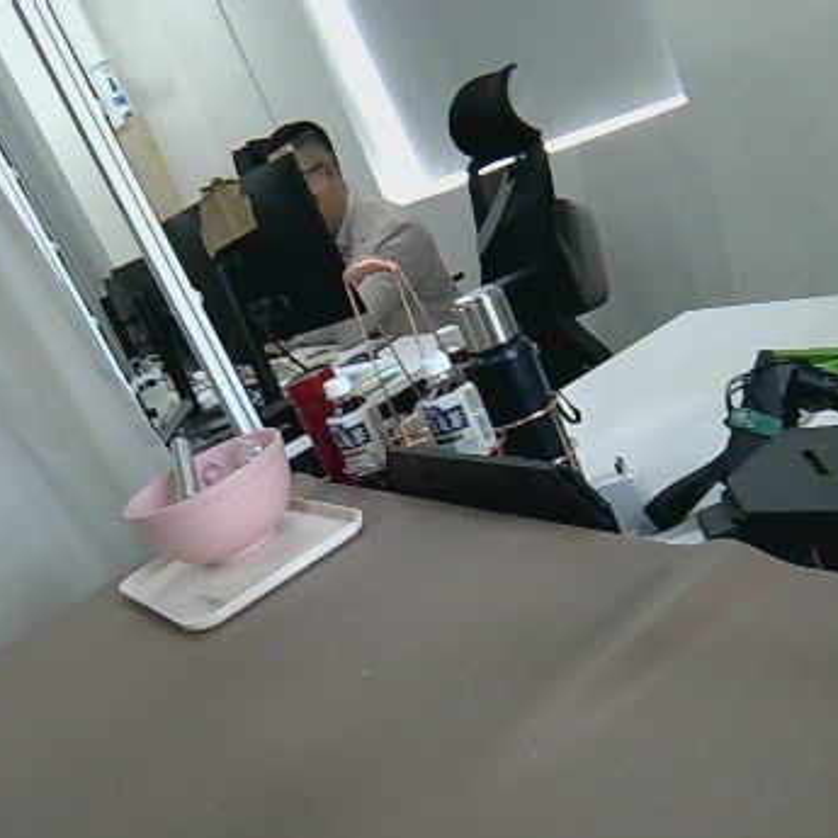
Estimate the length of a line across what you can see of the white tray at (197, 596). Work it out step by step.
Actual size ≈ 26.0 cm
Opposite edges: (148, 607), (361, 517)
Apparent size = √((361 - 148)² + (607 - 517)²) = 231 px
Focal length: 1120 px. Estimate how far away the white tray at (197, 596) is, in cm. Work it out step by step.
Distance = focal length × actual size / apparent size = 1120 × 26.0 / 231 = 126.1 cm
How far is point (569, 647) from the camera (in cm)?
73.8
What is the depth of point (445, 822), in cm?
62.7
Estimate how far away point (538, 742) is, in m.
0.66
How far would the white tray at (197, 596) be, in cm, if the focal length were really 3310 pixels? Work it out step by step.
Distance = focal length × actual size / apparent size = 3310 × 26.0 / 231 = 372.6 cm
